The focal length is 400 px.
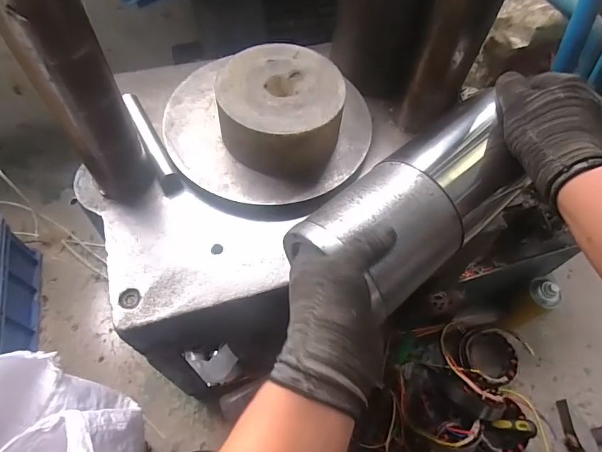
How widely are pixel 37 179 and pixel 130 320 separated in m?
0.78

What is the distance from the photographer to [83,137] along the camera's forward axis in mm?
395

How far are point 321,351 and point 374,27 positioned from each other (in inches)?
17.12

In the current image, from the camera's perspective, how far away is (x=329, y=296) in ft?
0.89

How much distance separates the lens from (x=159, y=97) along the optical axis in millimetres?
560

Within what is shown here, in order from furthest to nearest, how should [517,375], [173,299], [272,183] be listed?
[517,375] → [272,183] → [173,299]

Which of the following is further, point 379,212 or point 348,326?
point 379,212

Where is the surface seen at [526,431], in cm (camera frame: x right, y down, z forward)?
(40.4, 36.8, 71.2)

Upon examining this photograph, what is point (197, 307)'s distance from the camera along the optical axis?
413mm

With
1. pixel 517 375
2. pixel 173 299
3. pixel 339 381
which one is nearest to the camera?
pixel 339 381

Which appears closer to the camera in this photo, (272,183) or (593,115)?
(593,115)

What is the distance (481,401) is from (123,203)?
636 mm

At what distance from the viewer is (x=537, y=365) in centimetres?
83.3

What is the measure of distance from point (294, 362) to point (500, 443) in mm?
688

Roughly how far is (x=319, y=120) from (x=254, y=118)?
0.07 metres

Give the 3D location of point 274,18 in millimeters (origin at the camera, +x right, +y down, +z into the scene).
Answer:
(-46, -355, 691)

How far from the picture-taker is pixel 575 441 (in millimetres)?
750

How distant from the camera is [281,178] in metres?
0.47

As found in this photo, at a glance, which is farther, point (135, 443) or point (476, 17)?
point (135, 443)

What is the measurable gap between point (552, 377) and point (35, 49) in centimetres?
99.1

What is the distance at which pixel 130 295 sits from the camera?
16.48 inches

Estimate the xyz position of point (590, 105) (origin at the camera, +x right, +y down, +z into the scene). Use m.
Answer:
(0.263, -0.109, 0.366)

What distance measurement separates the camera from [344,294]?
270 millimetres
